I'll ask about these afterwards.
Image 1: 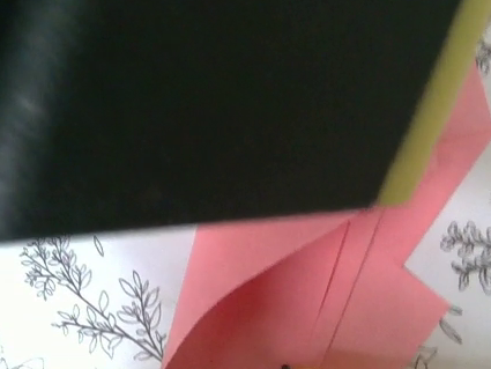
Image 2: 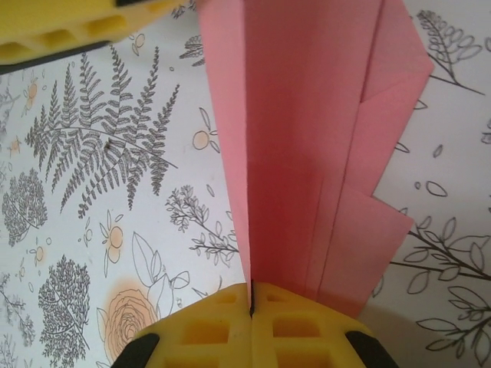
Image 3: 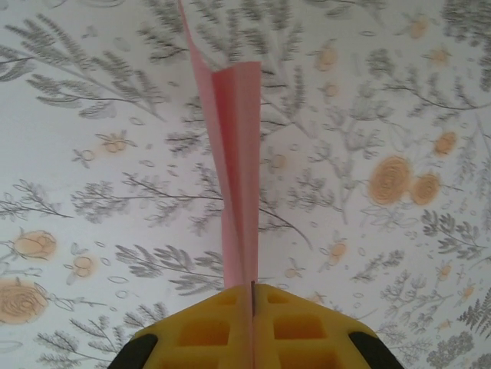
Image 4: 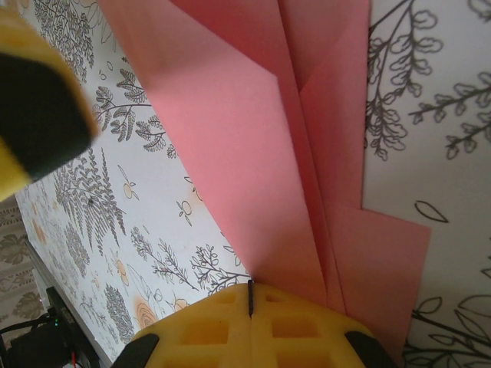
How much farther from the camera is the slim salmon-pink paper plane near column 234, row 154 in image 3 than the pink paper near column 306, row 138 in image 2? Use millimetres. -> 91 mm
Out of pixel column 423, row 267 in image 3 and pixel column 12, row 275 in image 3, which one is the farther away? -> pixel column 423, row 267 in image 3
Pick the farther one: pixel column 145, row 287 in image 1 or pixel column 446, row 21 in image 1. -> pixel column 145, row 287 in image 1
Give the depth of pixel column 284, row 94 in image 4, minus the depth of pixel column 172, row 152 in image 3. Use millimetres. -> -109 mm
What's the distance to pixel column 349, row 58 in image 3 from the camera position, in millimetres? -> around 184 mm
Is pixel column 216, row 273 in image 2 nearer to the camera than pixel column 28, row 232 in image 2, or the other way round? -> pixel column 216, row 273 in image 2
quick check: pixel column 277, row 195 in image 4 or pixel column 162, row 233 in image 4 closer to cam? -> pixel column 277, row 195 in image 4
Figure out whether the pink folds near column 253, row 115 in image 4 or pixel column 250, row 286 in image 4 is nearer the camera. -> the pink folds near column 253, row 115 in image 4
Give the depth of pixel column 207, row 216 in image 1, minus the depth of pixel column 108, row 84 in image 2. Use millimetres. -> -129 mm
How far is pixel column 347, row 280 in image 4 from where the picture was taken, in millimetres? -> around 67 mm
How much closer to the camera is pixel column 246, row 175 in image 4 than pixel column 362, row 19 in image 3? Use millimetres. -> 104 mm
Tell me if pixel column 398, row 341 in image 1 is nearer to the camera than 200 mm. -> yes
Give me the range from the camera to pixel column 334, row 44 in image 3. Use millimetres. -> around 178 mm
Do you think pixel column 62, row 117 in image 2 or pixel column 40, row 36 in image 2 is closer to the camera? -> pixel column 40, row 36 in image 2
